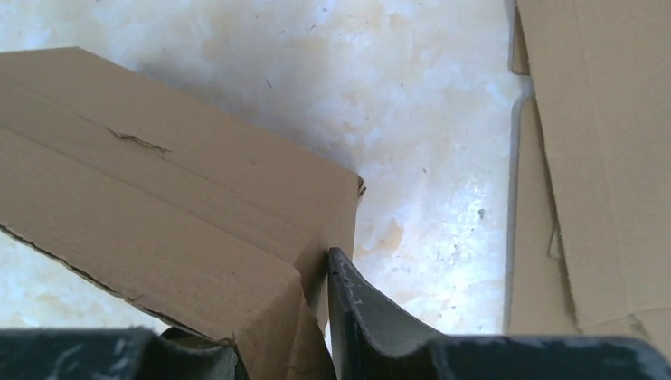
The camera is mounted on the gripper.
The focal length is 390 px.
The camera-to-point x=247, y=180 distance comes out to 5.8 in.
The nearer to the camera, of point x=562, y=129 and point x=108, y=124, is point x=108, y=124.
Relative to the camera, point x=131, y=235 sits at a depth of 4.0 in.
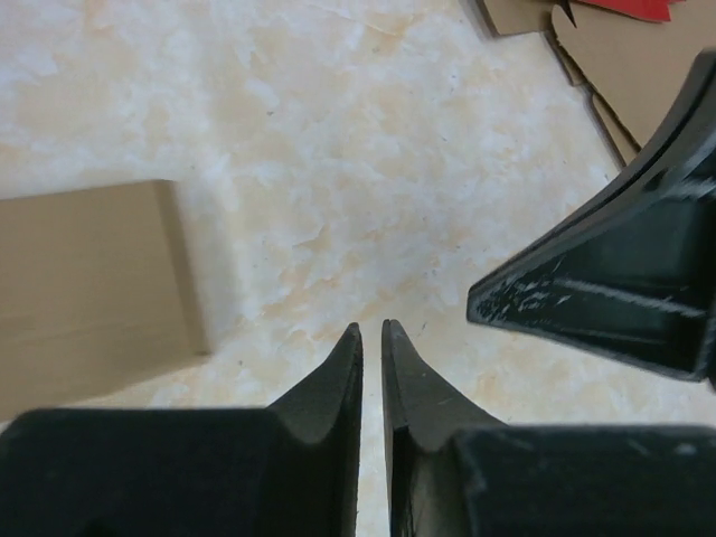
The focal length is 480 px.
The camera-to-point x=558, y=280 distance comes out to 6.7 in.
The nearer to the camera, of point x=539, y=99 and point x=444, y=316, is point x=444, y=316.
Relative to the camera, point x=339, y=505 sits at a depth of 2.2 in.
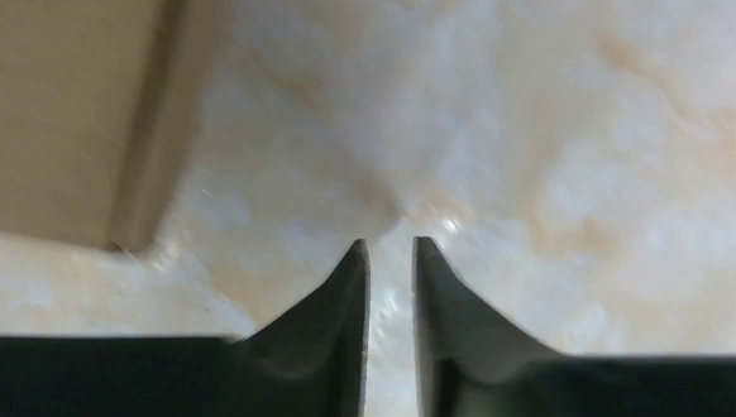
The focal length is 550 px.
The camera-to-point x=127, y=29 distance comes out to 5.4 in.
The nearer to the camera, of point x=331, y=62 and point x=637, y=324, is point x=331, y=62.
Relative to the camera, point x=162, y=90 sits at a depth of 5.6 in.
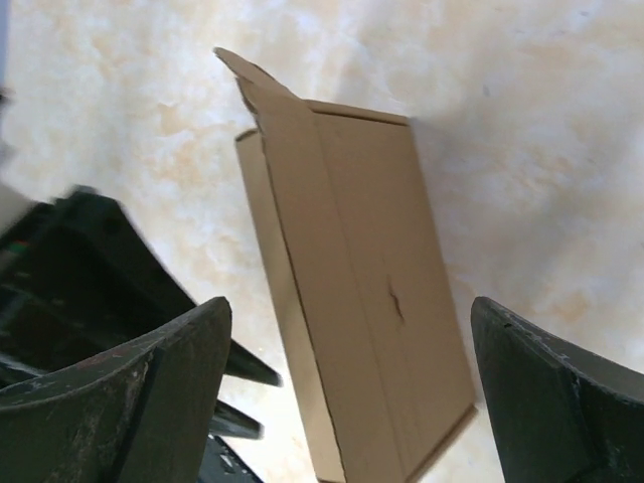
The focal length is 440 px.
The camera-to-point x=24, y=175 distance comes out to 22.9 in.
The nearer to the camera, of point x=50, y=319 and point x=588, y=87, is point x=50, y=319.
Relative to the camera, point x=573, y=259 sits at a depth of 8.5 in.
